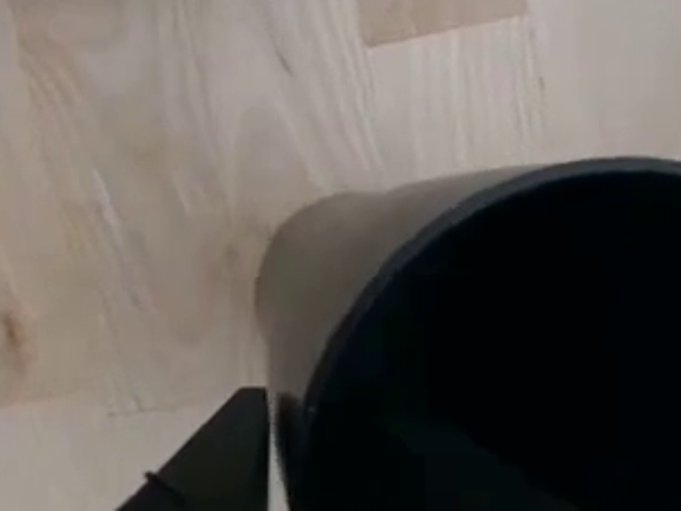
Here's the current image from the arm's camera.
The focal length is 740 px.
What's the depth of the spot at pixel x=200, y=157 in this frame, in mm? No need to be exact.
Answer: 202
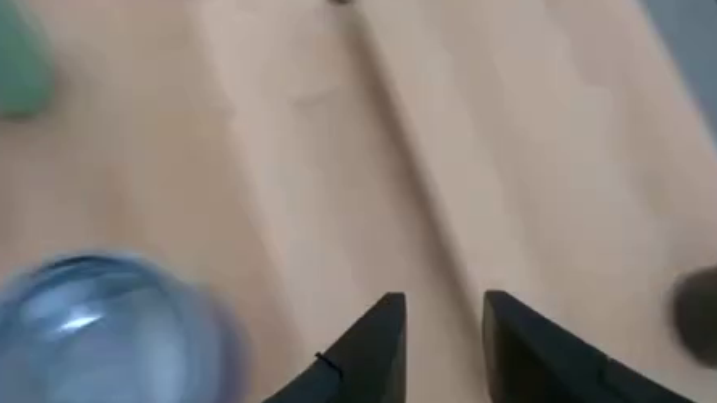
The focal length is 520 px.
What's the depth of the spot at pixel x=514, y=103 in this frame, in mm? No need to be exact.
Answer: 327
